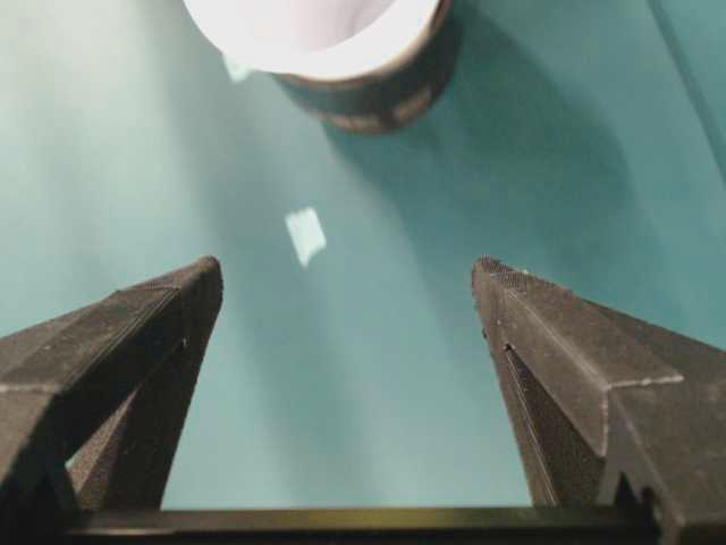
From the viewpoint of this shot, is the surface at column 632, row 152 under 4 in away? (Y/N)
N.
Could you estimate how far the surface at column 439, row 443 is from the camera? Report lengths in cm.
About 27.8 cm.
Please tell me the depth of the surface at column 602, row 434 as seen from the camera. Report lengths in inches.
About 3.4 in.
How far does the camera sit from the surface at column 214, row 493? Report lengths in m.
About 0.281 m.
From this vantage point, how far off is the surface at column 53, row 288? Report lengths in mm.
About 281 mm.
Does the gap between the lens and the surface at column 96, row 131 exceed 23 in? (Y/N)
N.
